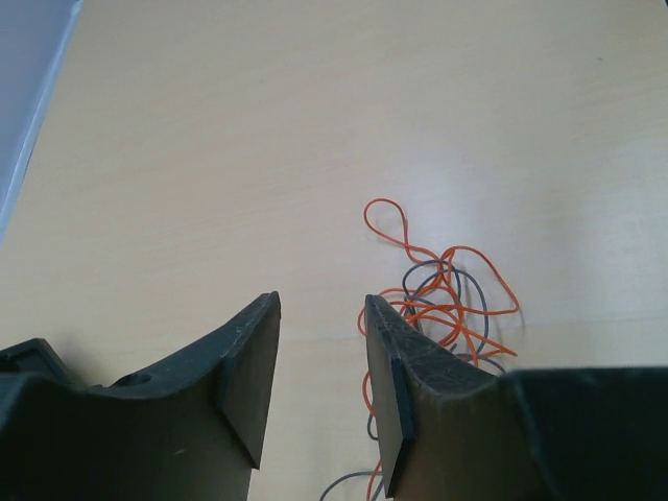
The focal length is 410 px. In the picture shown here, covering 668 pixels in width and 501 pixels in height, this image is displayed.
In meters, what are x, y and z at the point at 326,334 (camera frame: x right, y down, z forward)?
(-0.008, 0.055, 0.288)

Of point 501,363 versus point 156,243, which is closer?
point 501,363

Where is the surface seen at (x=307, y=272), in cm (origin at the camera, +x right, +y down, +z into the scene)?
(-2.3, 1.3, 31.2)

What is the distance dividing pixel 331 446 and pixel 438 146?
222mm

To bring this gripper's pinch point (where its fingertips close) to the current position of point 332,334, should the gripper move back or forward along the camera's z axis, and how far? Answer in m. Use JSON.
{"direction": "forward", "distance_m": 0.137}

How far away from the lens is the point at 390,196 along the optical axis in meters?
0.305

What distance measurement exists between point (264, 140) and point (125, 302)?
7.90 inches

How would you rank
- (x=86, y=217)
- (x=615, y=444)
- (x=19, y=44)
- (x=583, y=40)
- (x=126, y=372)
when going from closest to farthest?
(x=615, y=444)
(x=583, y=40)
(x=126, y=372)
(x=86, y=217)
(x=19, y=44)

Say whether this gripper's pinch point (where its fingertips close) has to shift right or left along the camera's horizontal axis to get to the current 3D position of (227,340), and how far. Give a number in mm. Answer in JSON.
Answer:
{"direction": "left", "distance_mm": 21}

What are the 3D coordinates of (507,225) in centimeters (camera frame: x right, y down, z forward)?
(11.0, -2.0, 26.3)

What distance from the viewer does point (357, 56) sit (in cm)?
36.9

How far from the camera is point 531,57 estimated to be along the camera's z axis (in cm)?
29.8

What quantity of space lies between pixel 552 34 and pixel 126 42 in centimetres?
53.8

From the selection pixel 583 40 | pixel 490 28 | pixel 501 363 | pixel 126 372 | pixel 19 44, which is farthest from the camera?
pixel 19 44

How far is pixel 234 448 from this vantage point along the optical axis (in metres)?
0.085

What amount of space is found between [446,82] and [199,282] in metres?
0.262

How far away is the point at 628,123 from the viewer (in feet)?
0.834

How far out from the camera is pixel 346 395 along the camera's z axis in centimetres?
26.8

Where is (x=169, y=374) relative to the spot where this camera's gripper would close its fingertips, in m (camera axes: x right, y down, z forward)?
(-0.026, 0.006, -0.072)

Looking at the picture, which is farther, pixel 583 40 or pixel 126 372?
pixel 126 372

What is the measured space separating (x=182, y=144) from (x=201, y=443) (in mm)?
418

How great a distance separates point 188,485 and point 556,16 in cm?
37.1

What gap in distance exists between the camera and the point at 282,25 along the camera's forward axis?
43.0 centimetres

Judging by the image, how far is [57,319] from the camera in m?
0.416

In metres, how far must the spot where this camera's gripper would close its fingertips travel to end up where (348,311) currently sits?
0.140

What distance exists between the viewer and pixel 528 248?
0.830ft

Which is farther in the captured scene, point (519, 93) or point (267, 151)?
point (267, 151)
